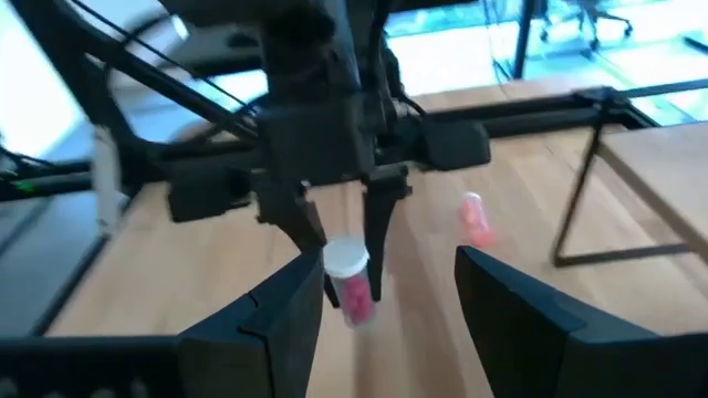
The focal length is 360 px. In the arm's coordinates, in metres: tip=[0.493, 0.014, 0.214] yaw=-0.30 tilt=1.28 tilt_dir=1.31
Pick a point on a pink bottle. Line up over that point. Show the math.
Pink bottle: at (352, 280)
Going straight down, the gripper lands: below the picture
Gap right in the picture ≈ -0.024 m
Gap up in the picture ≈ 0.052 m
Picture right, in the arm's axes = (cos(yaw), sin(yaw)) = (cos(-0.30), sin(-0.30)) = (0.955, -0.296)
Picture up, in the arm's axes = (-sin(yaw), cos(yaw)) = (0.296, 0.955)
Move = gap right * picture right + gap up * picture up = -0.024 * (0.955, -0.296) + 0.052 * (0.296, 0.955) = (-0.008, 0.057) m
Goal = tip + move = (0.493, 0.014) + (-0.008, 0.057) = (0.485, 0.071) m
Length of the move = sqrt((-0.008)^2 + 0.057^2) = 0.058 m
Already lined up (within 0.02 m)? 0.058 >= 0.02, so no
